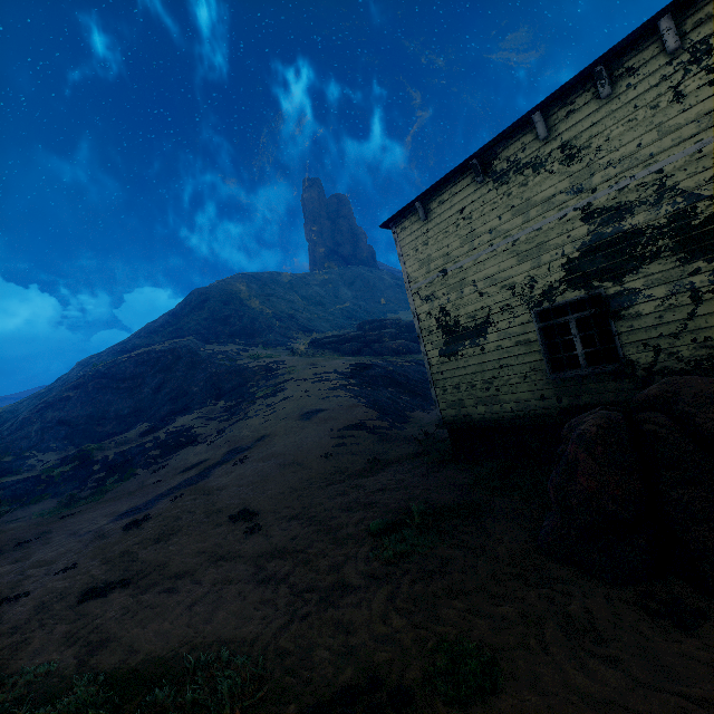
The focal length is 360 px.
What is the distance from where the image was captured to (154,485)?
1485 centimetres

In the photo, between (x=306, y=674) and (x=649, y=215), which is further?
(x=649, y=215)

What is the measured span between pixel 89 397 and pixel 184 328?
15.4 meters

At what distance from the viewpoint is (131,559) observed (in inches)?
302

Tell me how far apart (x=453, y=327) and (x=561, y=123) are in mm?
4731

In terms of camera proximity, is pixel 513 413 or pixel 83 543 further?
pixel 83 543

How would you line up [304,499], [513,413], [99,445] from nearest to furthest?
[513,413]
[304,499]
[99,445]

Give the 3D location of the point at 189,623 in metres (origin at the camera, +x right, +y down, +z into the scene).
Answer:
(-2.30, 3.65, 4.89)

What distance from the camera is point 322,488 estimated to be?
399 inches

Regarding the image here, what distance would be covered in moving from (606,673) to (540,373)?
5838mm

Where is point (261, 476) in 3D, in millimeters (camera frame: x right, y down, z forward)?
(-3181, 4000, 11906)

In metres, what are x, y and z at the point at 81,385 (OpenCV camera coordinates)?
(-23.81, 2.46, 30.91)

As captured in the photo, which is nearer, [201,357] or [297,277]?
[201,357]

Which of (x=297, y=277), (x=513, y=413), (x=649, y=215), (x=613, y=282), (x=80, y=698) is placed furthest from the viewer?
(x=297, y=277)

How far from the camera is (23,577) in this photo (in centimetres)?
812

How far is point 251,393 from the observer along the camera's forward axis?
2461cm

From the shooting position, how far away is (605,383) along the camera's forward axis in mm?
6887

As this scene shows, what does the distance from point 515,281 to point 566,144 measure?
2.70 m

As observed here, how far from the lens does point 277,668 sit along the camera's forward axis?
144 inches

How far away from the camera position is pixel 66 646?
4906mm

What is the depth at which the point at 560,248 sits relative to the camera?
719cm

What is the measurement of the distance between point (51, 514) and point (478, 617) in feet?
62.1

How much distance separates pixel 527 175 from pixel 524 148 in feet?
1.81
